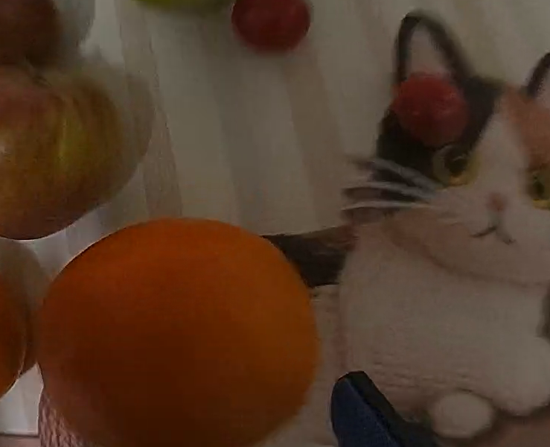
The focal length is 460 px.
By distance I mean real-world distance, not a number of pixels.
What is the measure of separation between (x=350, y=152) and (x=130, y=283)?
0.330 ft

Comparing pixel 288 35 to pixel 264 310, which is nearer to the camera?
pixel 264 310

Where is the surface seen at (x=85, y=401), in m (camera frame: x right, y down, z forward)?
(-0.051, 0.051, 0.115)

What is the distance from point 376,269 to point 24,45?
0.534 ft

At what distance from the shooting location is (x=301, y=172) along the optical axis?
177mm

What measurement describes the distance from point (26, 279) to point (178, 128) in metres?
0.097

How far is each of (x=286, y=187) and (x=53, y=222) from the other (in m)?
0.088

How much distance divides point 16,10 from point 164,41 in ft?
0.214

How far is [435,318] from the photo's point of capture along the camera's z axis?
0.167 metres

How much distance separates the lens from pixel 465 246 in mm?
169

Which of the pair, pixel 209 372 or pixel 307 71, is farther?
pixel 307 71

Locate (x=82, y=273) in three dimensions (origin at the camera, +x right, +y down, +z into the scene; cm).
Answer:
(-5.3, 1.4, 11.9)

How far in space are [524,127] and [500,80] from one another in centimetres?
2.1

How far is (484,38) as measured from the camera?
0.572ft

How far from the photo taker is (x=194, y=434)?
0.388 ft

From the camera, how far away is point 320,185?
0.577 feet

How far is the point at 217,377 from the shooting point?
0.381ft

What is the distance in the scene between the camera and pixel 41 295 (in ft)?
0.600

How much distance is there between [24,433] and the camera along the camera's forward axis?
17.8 centimetres

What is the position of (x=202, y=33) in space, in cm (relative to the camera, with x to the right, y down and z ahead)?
(-2.7, -8.2, 18.5)
